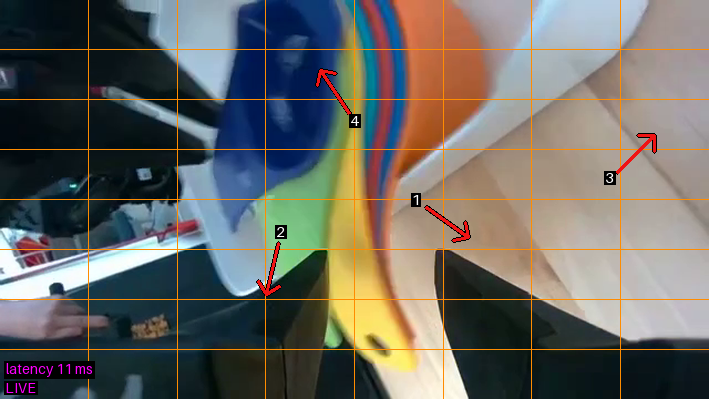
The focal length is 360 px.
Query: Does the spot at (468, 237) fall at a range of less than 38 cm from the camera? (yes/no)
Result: Yes.
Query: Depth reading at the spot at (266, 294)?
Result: 7.4 cm.
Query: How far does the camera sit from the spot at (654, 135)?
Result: 10.0 cm.
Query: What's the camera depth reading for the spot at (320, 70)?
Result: 10.5 cm.
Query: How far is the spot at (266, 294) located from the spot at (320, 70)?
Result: 6.5 cm.
